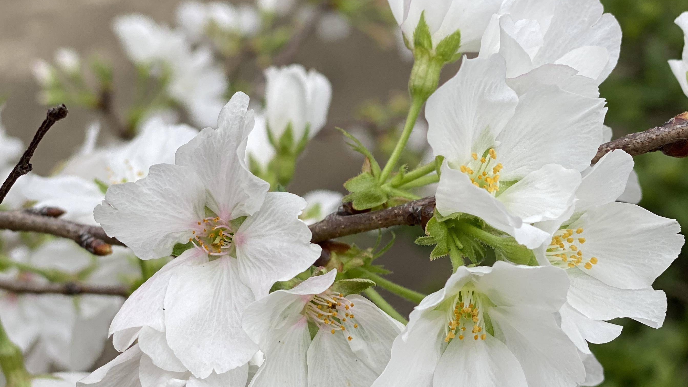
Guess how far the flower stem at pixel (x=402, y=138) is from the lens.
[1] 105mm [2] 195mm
[2]
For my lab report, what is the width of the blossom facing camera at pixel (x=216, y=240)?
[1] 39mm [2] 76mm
[1]
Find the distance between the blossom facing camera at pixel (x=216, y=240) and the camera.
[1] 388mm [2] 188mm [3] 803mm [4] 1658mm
[2]
